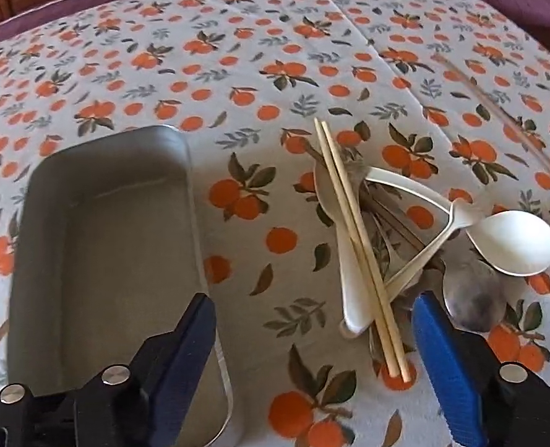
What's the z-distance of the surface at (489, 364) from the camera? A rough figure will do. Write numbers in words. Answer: Eight centimetres
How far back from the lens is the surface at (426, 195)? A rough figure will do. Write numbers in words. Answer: Twenty-four centimetres
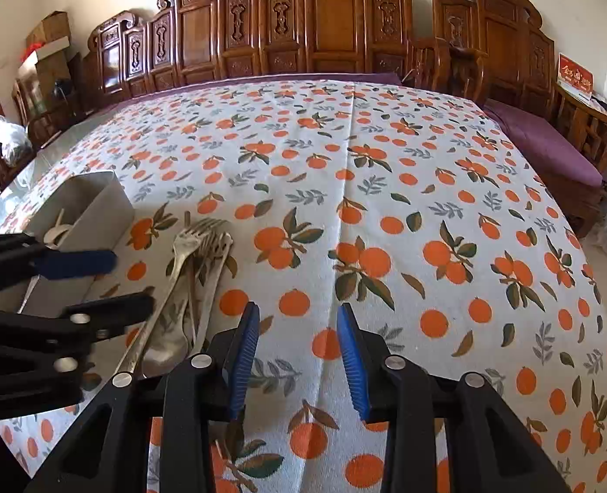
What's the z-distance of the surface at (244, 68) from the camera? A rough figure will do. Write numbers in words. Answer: One hundred eight centimetres
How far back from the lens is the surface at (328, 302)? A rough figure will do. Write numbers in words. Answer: Eighteen centimetres
